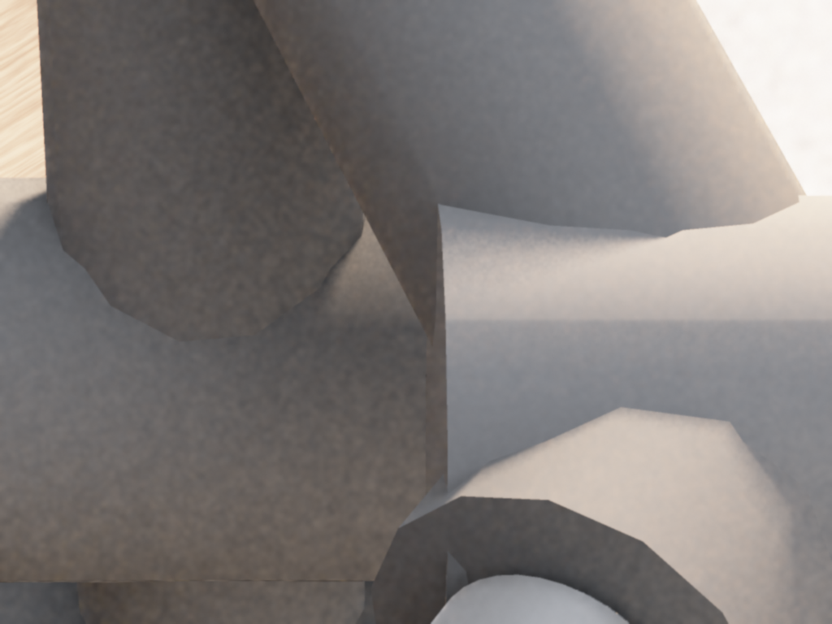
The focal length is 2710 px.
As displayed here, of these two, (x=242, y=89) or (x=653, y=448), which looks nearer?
(x=653, y=448)

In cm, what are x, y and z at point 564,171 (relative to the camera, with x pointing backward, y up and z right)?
(-51.2, 2.7, 2.8)

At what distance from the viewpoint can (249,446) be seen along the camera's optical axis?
650 mm

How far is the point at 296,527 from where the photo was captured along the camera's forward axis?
0.661 metres

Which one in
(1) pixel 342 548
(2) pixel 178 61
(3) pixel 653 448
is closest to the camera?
(3) pixel 653 448

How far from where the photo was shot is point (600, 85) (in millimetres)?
516

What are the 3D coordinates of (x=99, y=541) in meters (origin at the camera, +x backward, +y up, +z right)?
(-0.663, -0.056, -0.078)

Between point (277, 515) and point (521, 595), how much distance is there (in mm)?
198

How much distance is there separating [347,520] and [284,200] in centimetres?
8.2

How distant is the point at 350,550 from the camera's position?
2.197ft

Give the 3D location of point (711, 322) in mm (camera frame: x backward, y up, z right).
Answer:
(-491, -2, 54)

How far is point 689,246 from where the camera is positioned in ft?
1.656

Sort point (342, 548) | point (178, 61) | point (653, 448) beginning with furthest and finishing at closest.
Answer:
point (342, 548)
point (178, 61)
point (653, 448)

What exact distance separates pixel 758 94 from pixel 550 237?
30.0cm

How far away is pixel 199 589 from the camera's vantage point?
0.697m

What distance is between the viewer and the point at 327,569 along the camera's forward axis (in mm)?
678

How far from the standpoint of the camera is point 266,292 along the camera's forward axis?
64.6 cm

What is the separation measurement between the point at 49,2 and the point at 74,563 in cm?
14.1

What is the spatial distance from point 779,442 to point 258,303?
0.194m

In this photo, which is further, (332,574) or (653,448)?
(332,574)

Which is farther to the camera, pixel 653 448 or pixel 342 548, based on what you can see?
pixel 342 548

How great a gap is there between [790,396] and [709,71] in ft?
0.251

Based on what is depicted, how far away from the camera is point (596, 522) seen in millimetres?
462
